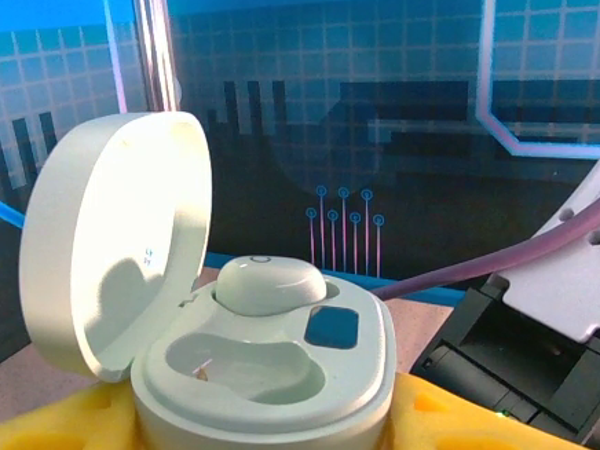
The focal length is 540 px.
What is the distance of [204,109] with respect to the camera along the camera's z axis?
0.877 metres

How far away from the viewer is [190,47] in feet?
2.768

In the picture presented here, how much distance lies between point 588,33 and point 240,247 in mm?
600

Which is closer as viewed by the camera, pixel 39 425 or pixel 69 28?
pixel 39 425

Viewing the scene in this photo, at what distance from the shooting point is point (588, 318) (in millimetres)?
186

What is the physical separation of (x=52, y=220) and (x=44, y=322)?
0.013 m

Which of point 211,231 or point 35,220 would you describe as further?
point 211,231

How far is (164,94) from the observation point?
86.5 centimetres

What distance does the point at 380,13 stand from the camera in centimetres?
71.4

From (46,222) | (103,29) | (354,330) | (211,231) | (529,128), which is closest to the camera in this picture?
(46,222)

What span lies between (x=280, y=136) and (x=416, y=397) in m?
0.778

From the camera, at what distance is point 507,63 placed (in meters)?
0.678

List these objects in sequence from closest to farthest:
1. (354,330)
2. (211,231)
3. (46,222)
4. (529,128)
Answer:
(46,222) < (354,330) < (529,128) < (211,231)

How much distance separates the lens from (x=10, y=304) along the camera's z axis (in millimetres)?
673

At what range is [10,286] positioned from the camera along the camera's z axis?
2.200 feet

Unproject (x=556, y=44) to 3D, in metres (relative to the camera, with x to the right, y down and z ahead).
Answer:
(0.302, -0.214, 0.650)

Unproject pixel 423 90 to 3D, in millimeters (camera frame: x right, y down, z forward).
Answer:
(164, -181, 728)

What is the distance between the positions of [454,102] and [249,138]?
12.58 inches

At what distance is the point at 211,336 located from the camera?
0.086m

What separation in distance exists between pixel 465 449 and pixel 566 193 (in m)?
0.712

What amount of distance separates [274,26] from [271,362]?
76.1 centimetres

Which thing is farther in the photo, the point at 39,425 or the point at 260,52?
the point at 260,52

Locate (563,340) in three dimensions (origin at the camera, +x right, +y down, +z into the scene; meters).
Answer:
(0.090, 0.040, 0.192)
